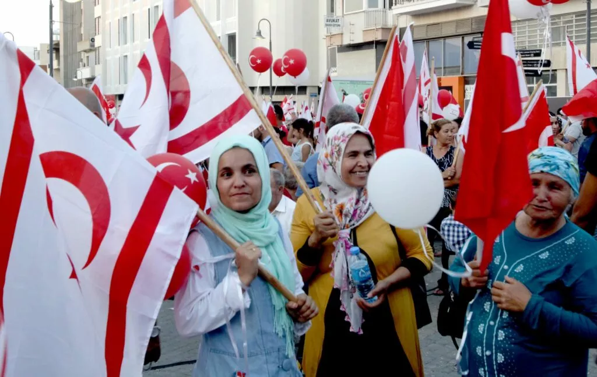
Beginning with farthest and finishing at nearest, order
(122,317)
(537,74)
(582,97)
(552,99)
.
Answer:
(552,99) → (537,74) → (582,97) → (122,317)

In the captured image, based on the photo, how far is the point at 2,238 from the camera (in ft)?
7.85

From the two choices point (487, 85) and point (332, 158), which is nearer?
point (487, 85)

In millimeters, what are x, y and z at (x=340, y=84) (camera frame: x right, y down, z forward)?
(1142, -2805, 19812)

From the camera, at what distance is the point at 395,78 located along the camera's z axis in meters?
5.13

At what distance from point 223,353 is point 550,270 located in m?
1.37

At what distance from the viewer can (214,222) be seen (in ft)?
10.1

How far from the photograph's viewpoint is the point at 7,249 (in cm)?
239

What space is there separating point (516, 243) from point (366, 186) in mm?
943

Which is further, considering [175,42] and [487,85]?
[175,42]

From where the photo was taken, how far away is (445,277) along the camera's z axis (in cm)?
848

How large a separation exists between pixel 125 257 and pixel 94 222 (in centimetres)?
17

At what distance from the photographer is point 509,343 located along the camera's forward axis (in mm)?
3020

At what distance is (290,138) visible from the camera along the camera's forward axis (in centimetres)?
1247

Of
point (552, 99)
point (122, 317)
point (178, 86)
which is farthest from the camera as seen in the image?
point (552, 99)

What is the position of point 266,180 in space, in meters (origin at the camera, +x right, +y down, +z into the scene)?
(-0.14, -0.03, 3.22)

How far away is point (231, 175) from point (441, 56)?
92.0 feet

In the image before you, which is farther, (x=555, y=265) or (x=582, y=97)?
(x=582, y=97)

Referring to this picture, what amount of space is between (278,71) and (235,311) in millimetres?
15160

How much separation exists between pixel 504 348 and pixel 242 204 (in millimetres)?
1245

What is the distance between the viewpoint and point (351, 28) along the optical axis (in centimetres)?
3550

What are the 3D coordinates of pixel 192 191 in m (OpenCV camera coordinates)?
(-0.46, 0.02, 3.22)

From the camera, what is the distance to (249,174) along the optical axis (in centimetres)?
319
